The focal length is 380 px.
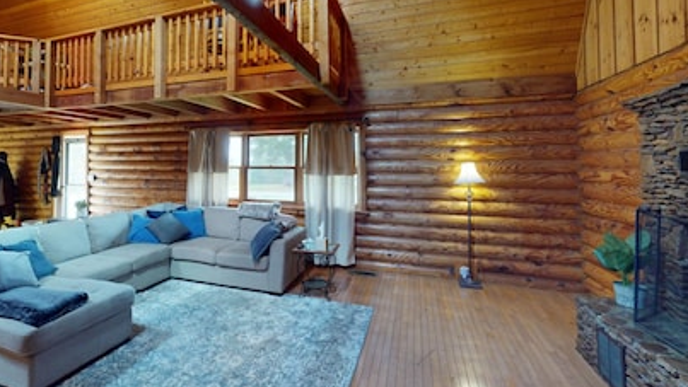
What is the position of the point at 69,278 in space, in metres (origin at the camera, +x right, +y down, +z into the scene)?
(-2.37, 0.74, 2.91)

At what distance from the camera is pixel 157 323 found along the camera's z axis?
128 inches

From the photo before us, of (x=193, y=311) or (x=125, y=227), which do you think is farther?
(x=125, y=227)

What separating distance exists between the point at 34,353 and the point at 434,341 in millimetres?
2937

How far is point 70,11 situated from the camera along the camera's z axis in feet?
17.0

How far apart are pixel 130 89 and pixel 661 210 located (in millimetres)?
5189

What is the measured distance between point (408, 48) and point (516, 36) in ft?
3.81

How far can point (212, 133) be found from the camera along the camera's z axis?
223 inches

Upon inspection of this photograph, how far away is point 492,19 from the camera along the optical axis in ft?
14.7

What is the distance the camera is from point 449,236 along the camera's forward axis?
17.5 feet

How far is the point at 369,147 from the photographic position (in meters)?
5.39

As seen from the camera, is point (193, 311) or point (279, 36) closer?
point (279, 36)

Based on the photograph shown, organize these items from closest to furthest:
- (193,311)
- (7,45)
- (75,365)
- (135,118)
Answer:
(75,365) < (193,311) < (7,45) < (135,118)

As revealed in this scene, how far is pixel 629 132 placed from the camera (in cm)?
387

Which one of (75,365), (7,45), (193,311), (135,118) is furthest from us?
(135,118)

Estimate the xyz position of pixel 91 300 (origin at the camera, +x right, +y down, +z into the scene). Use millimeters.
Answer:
(-1849, 784, 2518)

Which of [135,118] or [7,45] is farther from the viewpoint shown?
[135,118]

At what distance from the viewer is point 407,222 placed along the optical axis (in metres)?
5.39

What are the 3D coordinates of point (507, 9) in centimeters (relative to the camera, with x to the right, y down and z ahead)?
(175, -208, 441)

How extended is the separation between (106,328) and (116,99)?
3027mm

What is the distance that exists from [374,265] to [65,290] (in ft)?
12.6

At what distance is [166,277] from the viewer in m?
4.36

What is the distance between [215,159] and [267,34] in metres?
3.77
